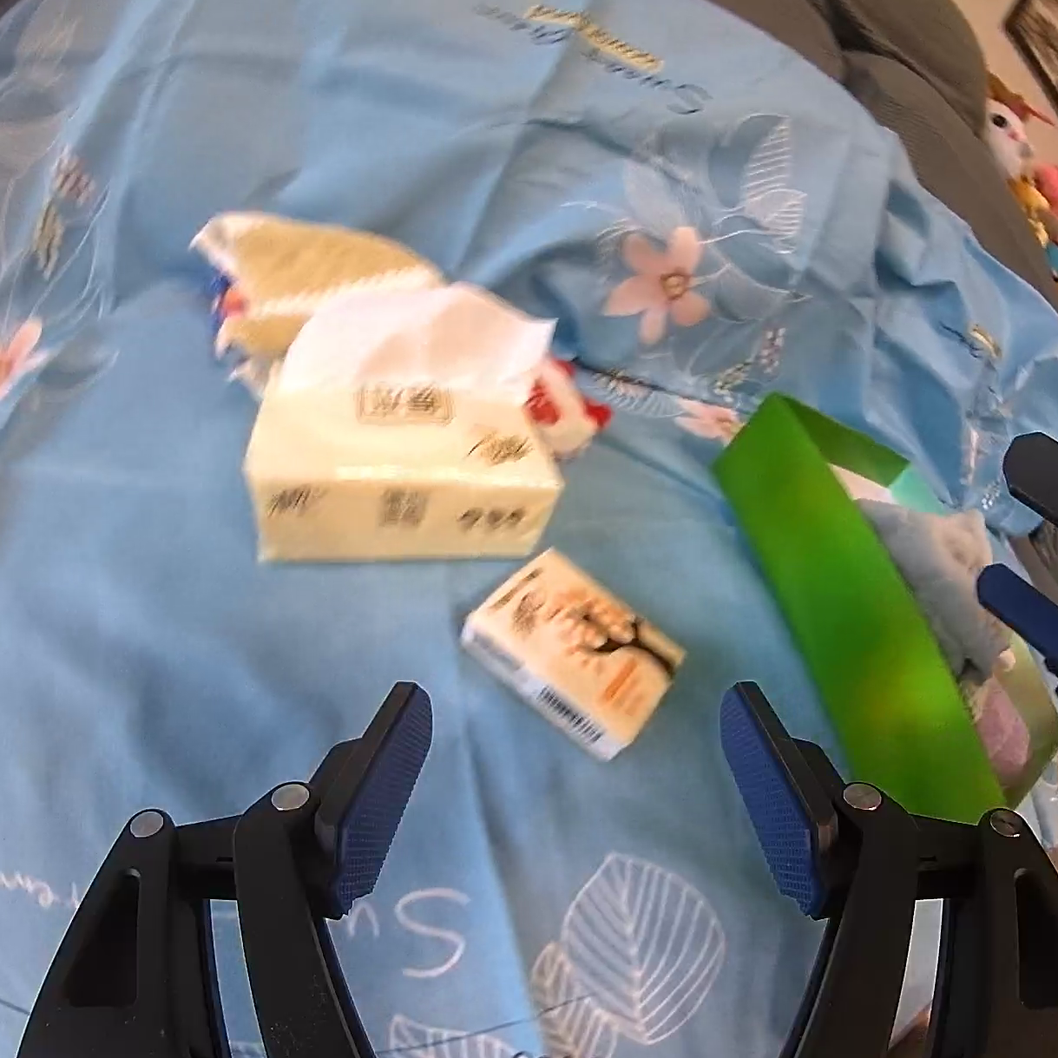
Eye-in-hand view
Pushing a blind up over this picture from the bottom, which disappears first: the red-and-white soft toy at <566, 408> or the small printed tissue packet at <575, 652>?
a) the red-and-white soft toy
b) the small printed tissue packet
b
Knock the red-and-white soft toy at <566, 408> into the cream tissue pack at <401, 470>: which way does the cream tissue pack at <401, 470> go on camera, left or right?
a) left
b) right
a
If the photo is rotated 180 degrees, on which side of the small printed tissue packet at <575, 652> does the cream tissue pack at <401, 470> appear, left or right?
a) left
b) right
b
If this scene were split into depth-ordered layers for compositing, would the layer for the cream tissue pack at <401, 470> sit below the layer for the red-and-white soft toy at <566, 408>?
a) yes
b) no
b
